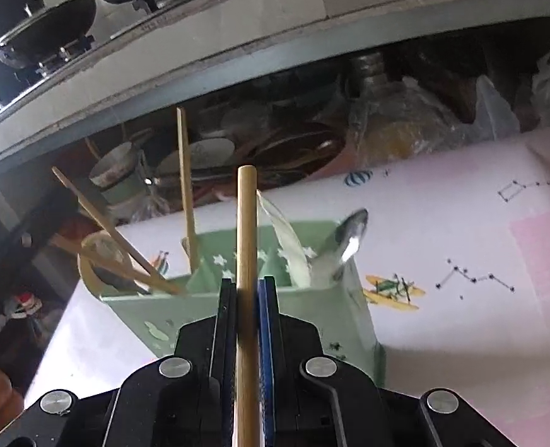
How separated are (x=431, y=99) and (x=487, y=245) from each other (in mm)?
266

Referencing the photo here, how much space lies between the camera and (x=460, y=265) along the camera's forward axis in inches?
13.29

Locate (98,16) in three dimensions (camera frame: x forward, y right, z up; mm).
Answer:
(989, -547, 639)

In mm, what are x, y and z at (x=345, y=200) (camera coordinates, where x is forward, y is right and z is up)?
(483, 89, 28)

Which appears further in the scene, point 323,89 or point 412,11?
point 323,89

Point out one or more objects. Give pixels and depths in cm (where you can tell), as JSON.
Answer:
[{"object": "metal spoon", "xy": [347, 244], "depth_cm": 19.7}, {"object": "basket", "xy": [306, 313]}]

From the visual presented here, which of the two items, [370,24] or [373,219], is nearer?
[370,24]

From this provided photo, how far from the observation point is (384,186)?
475mm

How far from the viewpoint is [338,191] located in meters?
0.500

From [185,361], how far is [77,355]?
17.30 inches

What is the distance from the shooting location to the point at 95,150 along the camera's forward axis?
1.089m

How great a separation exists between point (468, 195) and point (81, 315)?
52.8 cm

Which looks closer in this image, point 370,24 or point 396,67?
point 370,24

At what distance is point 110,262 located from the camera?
274 mm

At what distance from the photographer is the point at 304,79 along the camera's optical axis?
817mm

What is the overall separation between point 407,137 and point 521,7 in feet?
0.842

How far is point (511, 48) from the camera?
2.013 ft

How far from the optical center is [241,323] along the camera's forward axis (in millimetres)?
116
